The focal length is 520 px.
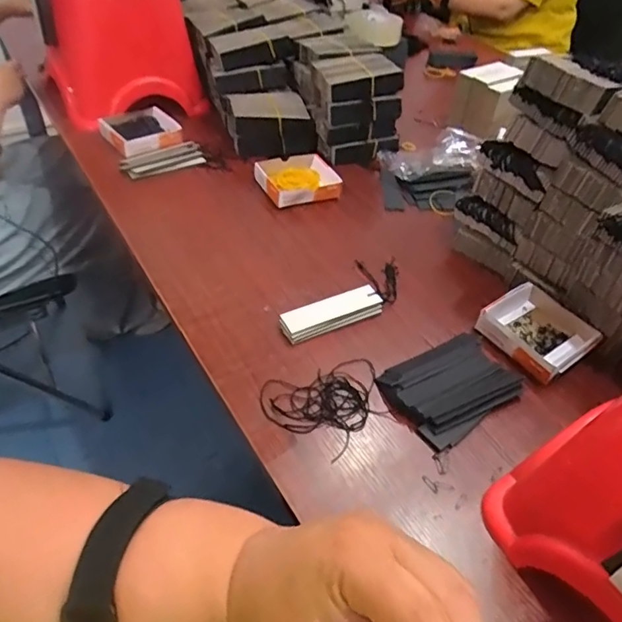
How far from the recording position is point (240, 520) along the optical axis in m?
0.29

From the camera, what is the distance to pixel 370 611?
205mm

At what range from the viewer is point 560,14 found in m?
1.60

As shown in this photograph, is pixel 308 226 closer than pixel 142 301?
Yes

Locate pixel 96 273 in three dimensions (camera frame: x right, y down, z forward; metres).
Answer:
(-0.500, -0.088, 1.210)

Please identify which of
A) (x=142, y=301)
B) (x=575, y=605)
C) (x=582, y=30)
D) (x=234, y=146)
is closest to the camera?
(x=575, y=605)

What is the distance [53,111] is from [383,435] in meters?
0.98

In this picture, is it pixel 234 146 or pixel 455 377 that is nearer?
pixel 455 377

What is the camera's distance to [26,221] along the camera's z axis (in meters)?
1.01

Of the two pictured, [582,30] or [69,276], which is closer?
[69,276]

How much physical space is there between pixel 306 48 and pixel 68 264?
0.65 m

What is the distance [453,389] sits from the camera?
0.56 m

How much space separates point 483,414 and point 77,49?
0.88m

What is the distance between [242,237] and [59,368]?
96.6cm

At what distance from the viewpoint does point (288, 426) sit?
1.741 feet

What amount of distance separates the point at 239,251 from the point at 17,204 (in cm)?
53.4

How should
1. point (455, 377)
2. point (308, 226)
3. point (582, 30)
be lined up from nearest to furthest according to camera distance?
point (455, 377), point (308, 226), point (582, 30)

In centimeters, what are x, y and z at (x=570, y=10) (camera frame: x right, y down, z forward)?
(80.1, -92.5, 160.3)

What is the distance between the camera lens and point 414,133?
1107mm

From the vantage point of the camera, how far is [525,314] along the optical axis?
2.211 feet

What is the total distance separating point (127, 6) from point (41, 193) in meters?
0.41

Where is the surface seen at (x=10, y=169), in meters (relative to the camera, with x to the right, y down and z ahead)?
(-0.593, -0.279, 1.025)

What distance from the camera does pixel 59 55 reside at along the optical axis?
0.90 m
